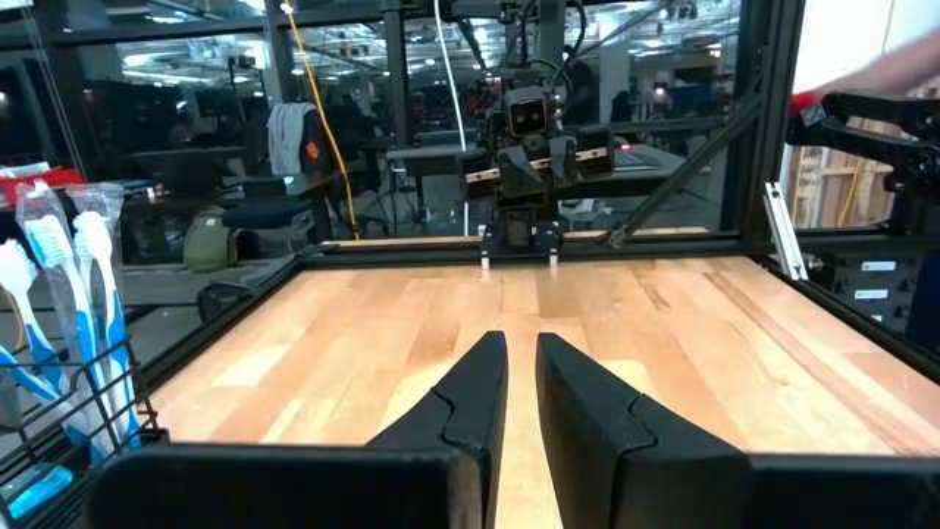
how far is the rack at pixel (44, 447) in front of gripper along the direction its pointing 17.2 centimetres
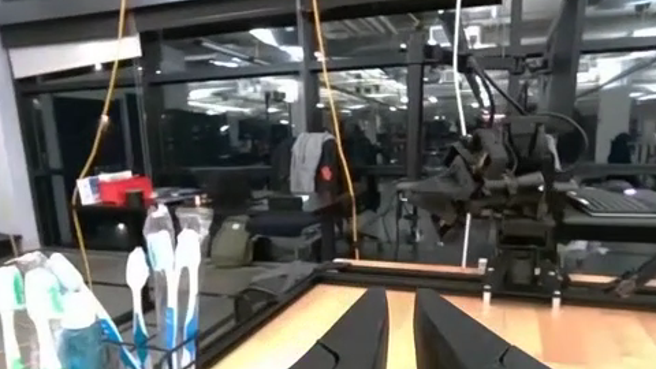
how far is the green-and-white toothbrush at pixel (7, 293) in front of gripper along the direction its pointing 16.8 centimetres
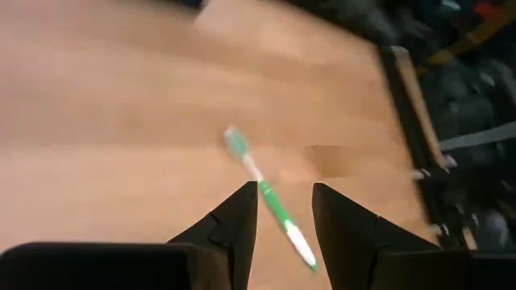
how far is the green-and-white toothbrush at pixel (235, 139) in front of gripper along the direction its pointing 17.6 centimetres
